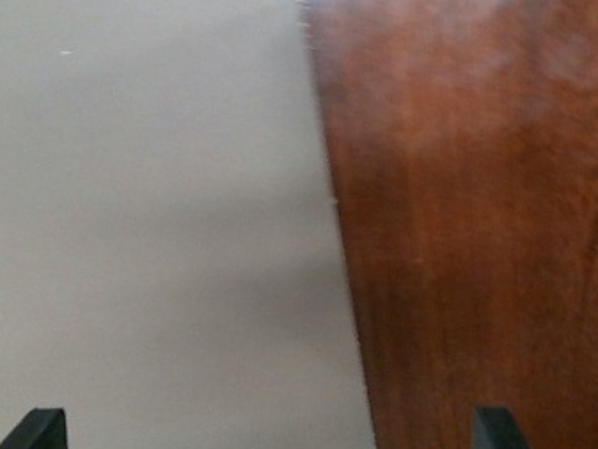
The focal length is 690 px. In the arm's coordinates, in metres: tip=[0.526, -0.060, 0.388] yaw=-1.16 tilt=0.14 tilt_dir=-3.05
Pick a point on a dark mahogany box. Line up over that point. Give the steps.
Dark mahogany box: pixel (591, 210)
Where the gripper would land: (322, 130)
Error right in the picture ≈ 0.142 m
Error up in the picture ≈ -0.005 m
Picture right, in the arm's axes = (cos(yaw), sin(yaw)) = (cos(-1.16), sin(-1.16)) = (0.399, -0.917)
Picture up, in the arm's axes = (-sin(yaw), cos(yaw)) = (0.917, 0.399)
Move = error right · picture right + error up · picture up = 0.142 · (0.399, -0.917) + (-0.005) · (0.917, 0.399) = (0.052, -0.132) m
Target = tip + move = (0.526, -0.060) + (0.052, -0.132) = (0.578, -0.192) m
Length of the move = √(0.052² + (-0.132)²) = 0.142 m
Lined up before the move (within 0.02 m)? 0.142 ≥ 0.02, so no
